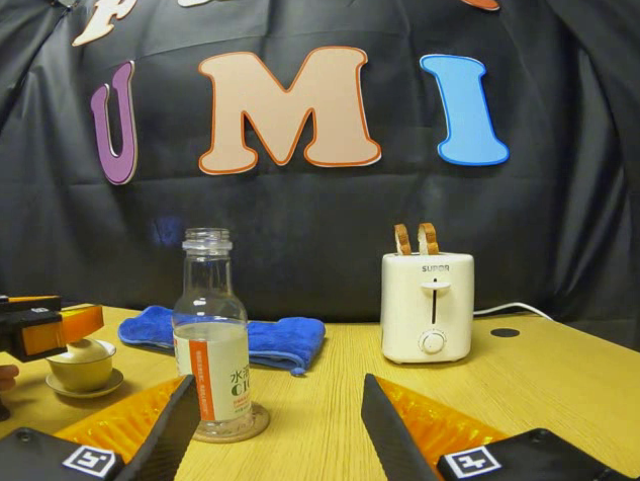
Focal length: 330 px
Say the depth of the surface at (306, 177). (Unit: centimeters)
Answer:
Maybe 63.1 cm.
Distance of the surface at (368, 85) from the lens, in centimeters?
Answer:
Approximately 60.9 cm.
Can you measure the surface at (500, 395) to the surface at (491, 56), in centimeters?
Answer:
Estimated: 79.0 cm.
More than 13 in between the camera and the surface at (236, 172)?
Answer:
Yes
